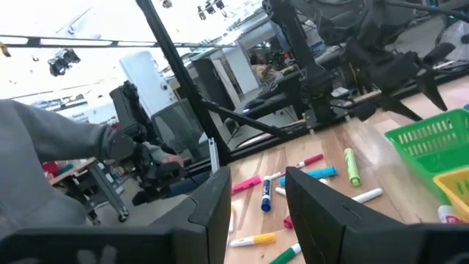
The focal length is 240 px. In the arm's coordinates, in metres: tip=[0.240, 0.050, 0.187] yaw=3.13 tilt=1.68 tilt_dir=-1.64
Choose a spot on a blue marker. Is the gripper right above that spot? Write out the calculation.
Blue marker: at (266, 191)
Spot straight below the gripper: below the image
Gap right in the image: about -0.024 m
Gap up in the image: about 0.359 m
Image right, in the arm's axes = (cos(yaw), sin(yaw)) = (cos(3.13), sin(3.13)) = (-1.000, 0.012)
Image up, in the arm's axes = (-sin(yaw), cos(yaw)) = (-0.012, -1.000)
Move = gap right * image right + gap up * image up = -0.024 * (-1.000, 0.012) + 0.359 * (-0.012, -1.000) = (0.020, -0.359) m
Target = tip + move = (0.240, 0.050) + (0.020, -0.359) = (0.260, -0.309) m
Distance to move = sqrt(0.020^2 + (-0.359)^2) = 0.360 m
Lined up (within 0.02 m)? 0.360 >= 0.02, so no
